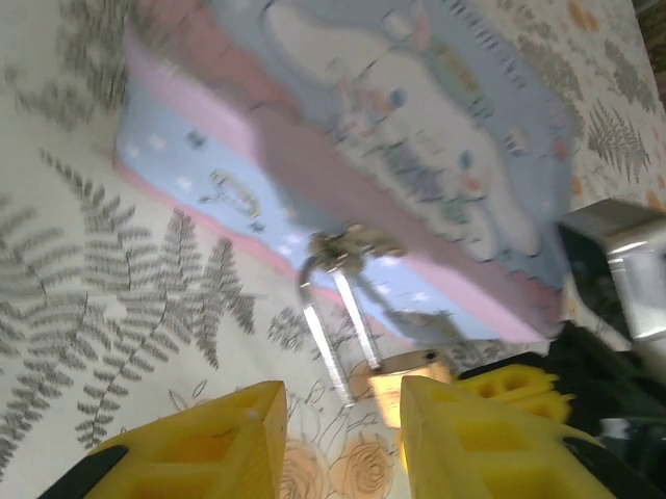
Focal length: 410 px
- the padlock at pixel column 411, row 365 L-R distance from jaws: 2.6 centimeters right.
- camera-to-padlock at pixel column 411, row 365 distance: 15.2 centimeters.
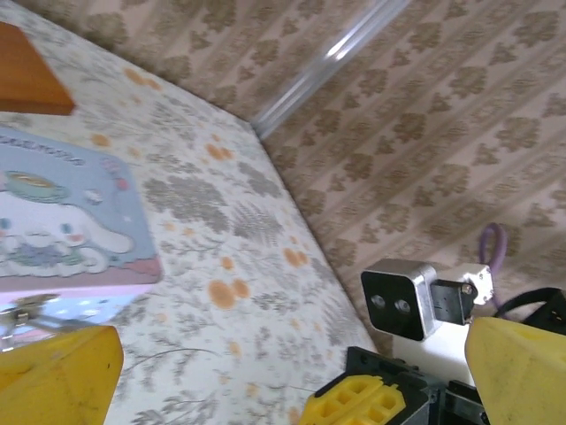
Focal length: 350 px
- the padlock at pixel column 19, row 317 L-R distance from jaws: 16.3 centimeters left.
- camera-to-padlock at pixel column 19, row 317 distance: 20.6 centimeters.
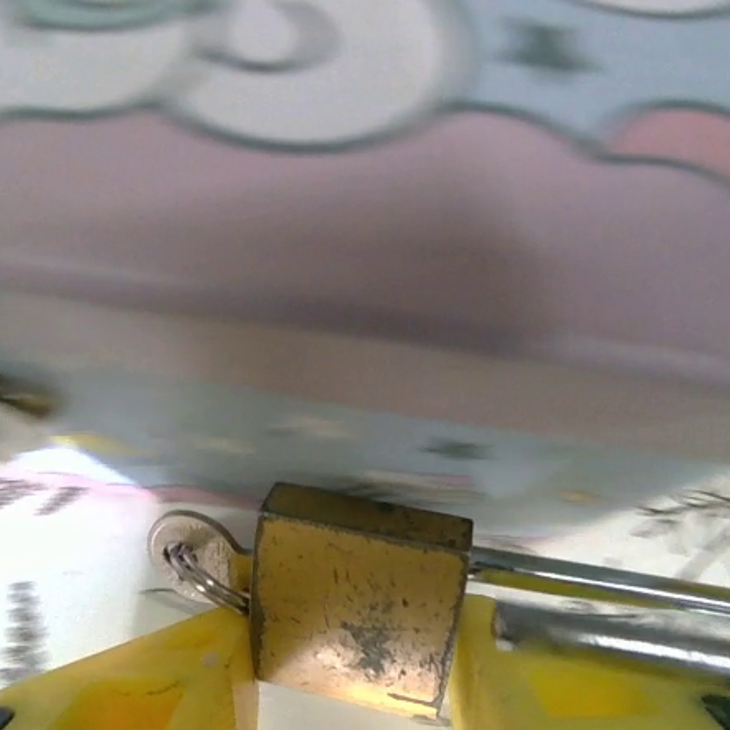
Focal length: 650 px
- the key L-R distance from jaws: 2.7 centimeters left.
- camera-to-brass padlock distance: 8.3 centimeters.
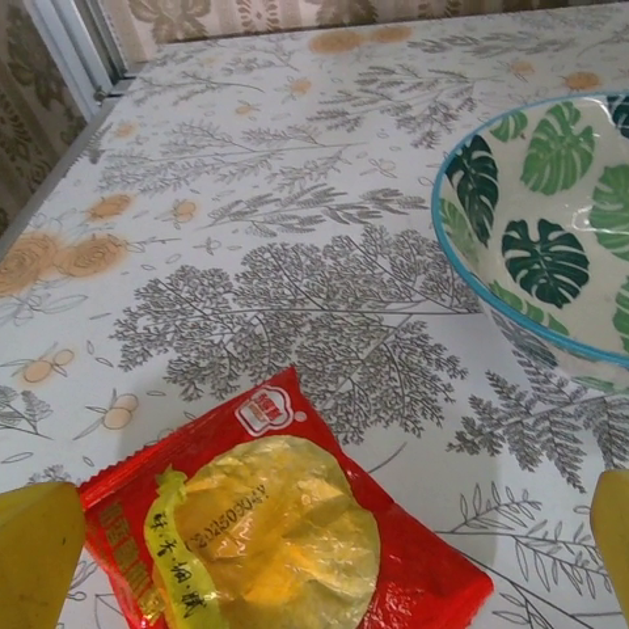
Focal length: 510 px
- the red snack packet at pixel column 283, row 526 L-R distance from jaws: 1.3 centimeters left.
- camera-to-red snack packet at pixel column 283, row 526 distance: 13.6 centimeters.
